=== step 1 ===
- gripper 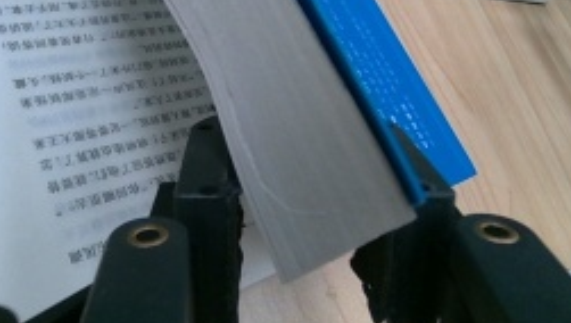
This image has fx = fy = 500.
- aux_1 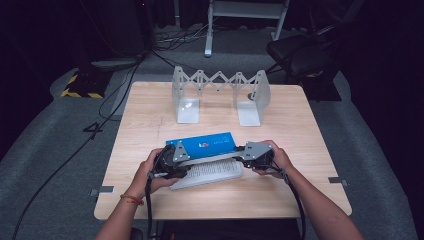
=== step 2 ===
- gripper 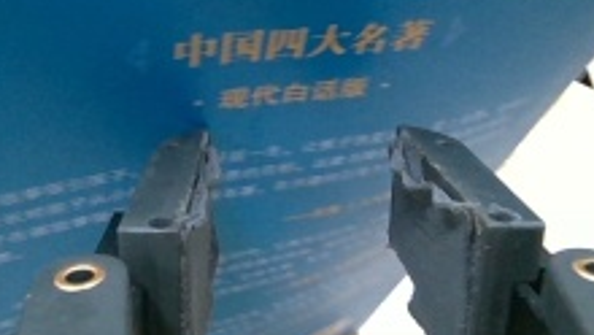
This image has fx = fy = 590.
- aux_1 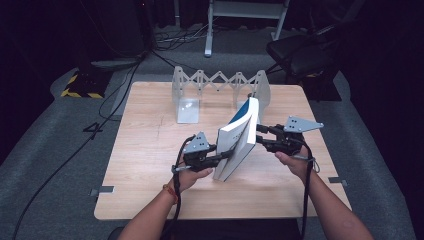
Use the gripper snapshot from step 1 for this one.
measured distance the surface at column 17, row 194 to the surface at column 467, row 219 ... 4.9in.
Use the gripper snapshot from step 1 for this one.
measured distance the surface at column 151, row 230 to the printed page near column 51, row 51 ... 4.7in.
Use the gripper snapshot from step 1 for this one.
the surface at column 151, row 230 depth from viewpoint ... 2.8in.
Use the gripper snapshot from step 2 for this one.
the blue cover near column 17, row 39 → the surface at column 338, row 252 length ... 5.5in.
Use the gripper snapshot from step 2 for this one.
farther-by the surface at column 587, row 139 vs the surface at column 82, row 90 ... 13.5in.
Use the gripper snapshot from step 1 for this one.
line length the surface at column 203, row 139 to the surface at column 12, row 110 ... 3.5in.
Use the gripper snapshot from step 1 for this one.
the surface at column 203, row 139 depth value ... 3.7in.
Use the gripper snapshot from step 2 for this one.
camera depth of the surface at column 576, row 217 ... 14.7in.
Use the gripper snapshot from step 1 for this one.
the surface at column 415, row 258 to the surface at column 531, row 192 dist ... 8.2in.
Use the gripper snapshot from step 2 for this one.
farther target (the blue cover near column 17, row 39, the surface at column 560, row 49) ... The surface at column 560, row 49.
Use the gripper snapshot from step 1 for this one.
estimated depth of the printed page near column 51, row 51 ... 6.4in.
